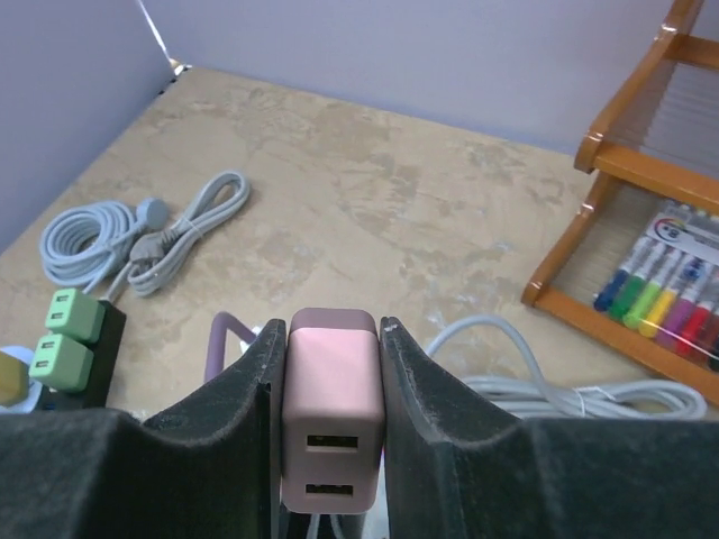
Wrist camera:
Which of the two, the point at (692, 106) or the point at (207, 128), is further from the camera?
the point at (207, 128)
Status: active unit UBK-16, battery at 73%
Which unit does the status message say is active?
UBK-16
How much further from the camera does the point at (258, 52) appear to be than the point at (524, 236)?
17.7 centimetres
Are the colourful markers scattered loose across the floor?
No, they're on the shelf
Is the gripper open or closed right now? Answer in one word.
Closed
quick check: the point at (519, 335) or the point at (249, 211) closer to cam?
the point at (519, 335)
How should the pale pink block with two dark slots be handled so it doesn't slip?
Grip it firmly by its opposite sides
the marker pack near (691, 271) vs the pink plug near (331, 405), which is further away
the marker pack
